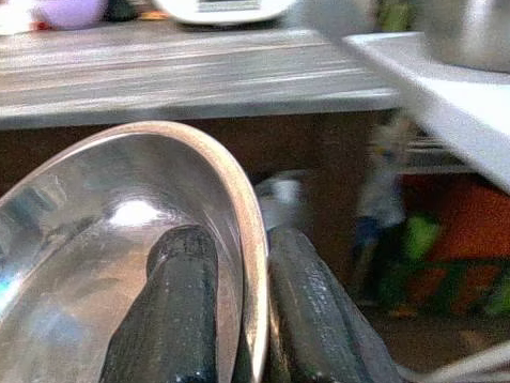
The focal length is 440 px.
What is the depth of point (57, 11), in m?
0.877
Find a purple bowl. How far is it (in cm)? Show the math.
Location: (66, 8)
Edge pixels: (38, 12), (106, 6)
Apparent span = √((106 - 38)² + (12 - 6)²) = 68 px
Actual span ≈ 14.3 cm
Distance from the camera = focal length × actual span / apparent span = 440 × 14.3 / 68 = 92.5 cm
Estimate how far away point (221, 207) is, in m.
0.115
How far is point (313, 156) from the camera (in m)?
0.494
